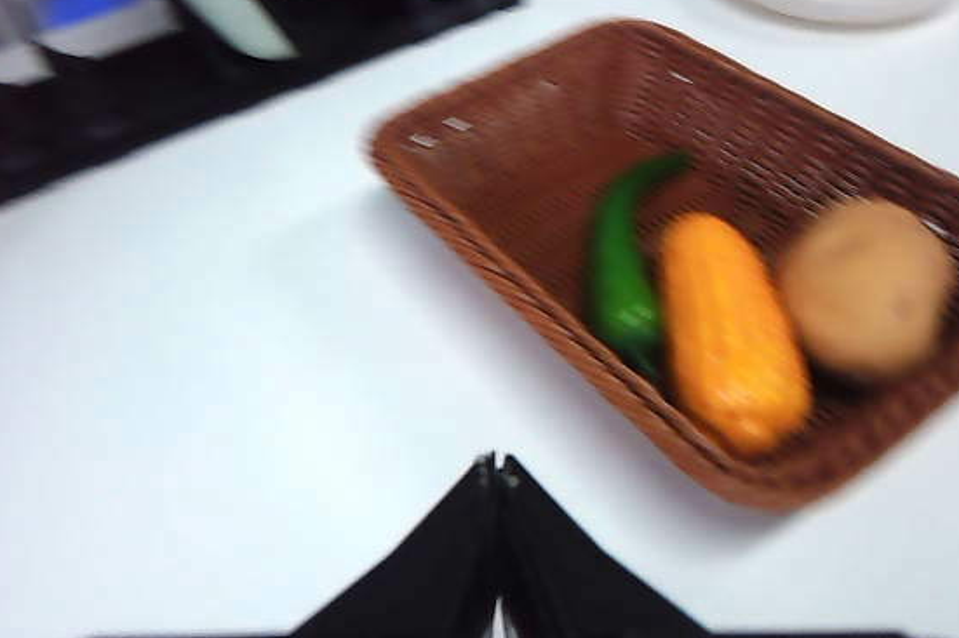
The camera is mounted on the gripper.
Q1. Quick one: is the tan potato at <867, 289> under 4.5 inches wide? Format: JSON
A1. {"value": true}

Q2. How far would I have to move to get from the tan potato at <867, 289> to the basket at <502, 166> in a straight line in inches? A rough figure will do. Format: JSON
A2. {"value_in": 9}

Q3. I'd like to know the distance between the ridged orange corn at <728, 331> and the green chili pepper at <622, 261>. I need it in inches. A rough figure will do. Format: JSON
A3. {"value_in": 3}

